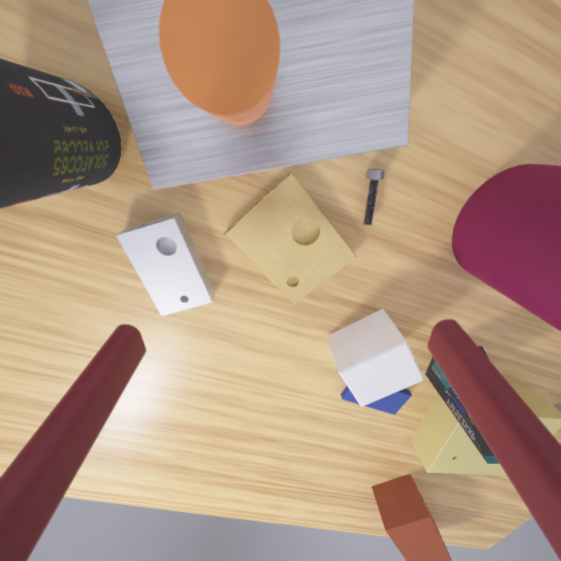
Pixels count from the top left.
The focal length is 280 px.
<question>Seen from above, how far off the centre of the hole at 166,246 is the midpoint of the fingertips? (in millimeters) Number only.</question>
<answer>69</answer>
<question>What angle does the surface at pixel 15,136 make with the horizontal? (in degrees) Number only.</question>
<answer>90</answer>
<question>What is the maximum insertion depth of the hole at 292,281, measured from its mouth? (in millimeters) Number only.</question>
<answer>4</answer>
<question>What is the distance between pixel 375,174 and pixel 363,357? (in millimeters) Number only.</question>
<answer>120</answer>
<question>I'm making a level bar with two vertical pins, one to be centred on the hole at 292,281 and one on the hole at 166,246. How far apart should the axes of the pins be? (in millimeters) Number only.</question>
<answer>87</answer>
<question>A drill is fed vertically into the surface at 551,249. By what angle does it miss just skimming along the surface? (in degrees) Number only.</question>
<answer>0</answer>
